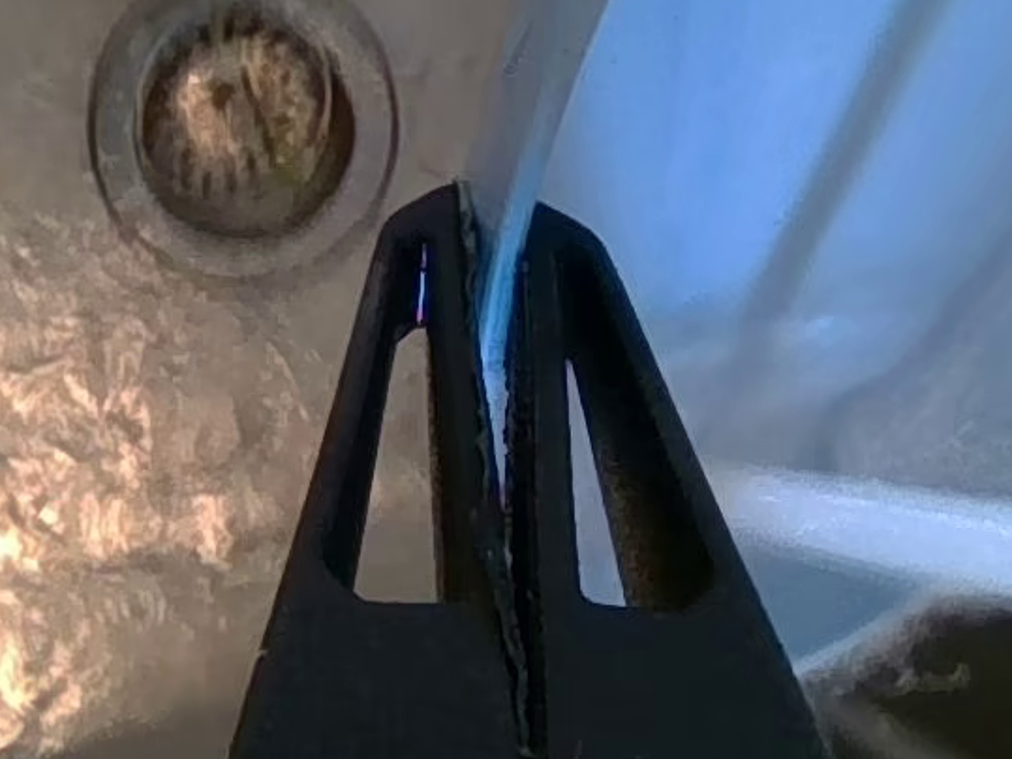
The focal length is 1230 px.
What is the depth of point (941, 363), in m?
0.198
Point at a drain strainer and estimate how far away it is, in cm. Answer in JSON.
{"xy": [241, 126], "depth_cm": 45.8}
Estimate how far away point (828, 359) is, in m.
0.190
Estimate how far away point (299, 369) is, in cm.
47.5
